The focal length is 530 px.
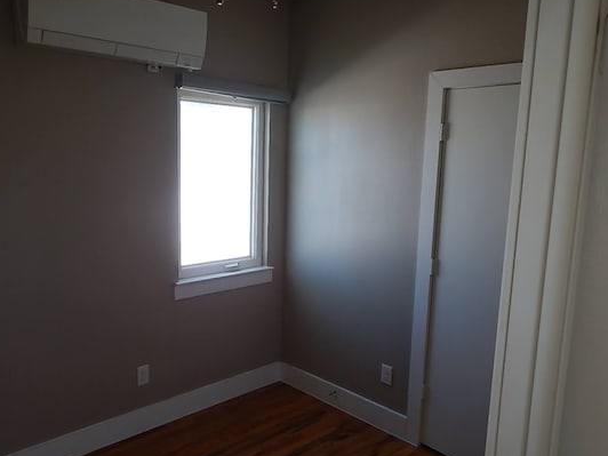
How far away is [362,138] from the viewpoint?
301cm

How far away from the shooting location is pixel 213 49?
293cm

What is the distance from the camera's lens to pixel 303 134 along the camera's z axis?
3345mm

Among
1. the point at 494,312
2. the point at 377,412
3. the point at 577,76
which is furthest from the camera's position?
the point at 377,412

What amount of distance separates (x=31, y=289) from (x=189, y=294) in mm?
879

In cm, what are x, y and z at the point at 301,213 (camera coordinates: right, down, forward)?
(-2, -10, 342)

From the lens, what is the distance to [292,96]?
3.36m

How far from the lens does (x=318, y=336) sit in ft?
11.1

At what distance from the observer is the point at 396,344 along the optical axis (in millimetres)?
2962

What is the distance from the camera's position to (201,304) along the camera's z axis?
311cm

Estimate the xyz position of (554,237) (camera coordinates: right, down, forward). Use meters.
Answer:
(0.38, 0.01, 0.81)

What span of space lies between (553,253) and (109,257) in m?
2.29

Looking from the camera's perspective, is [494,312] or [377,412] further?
[377,412]

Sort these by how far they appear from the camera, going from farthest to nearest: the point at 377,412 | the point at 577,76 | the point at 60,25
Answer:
the point at 377,412 > the point at 60,25 > the point at 577,76

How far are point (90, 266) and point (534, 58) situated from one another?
2.30 metres

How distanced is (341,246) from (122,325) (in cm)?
133

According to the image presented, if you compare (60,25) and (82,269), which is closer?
(60,25)

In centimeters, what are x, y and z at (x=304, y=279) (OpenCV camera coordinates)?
(0, 34, 344)

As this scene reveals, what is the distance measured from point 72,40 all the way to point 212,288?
5.04 feet

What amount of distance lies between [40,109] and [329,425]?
229 cm

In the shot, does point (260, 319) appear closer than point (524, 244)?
No

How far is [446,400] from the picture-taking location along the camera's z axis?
9.10 feet

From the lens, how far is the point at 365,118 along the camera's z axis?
299 centimetres
